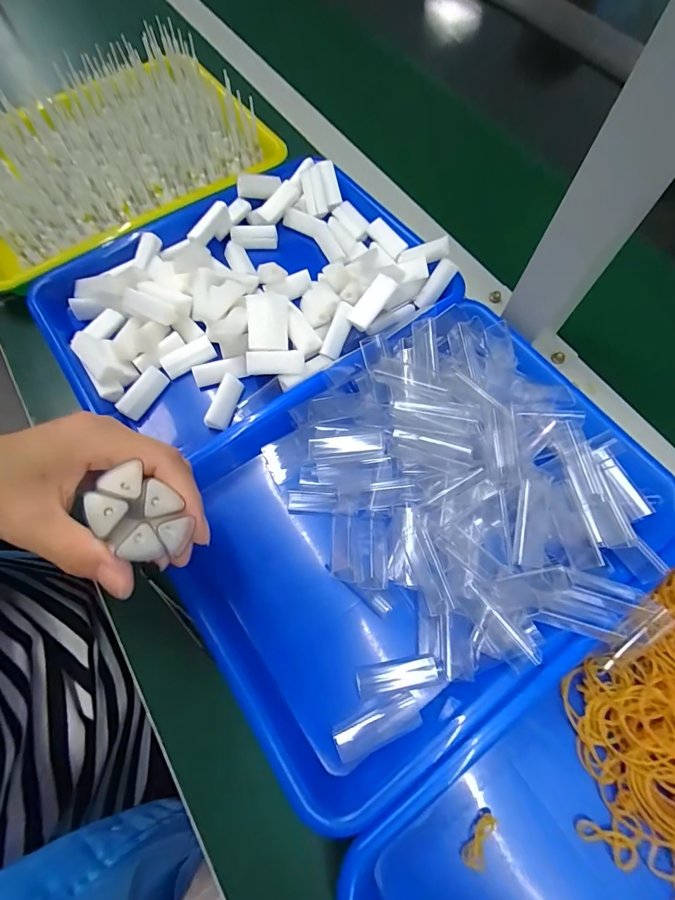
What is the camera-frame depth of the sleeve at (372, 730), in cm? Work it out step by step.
Edge pixels: (336, 750), (416, 701)
True span parallel to the image plane ≈ 5.9 cm
Apparent span = √((416 − 336)² + (750 − 701)²) = 94 px
Focal length ≈ 400 px
Depth = focal length × true span ÷ apparent span = 400 × 5.9 ÷ 94 = 25.1 cm
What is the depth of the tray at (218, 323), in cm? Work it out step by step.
Edge pixels: (72, 385), (380, 208)
True span parallel to the image plane ≈ 32.0 cm
Apparent span = √((380 − 72)² + (385 − 208)²) = 355 px
Depth = focal length × true span ÷ apparent span = 400 × 32.0 ÷ 355 = 36.1 cm
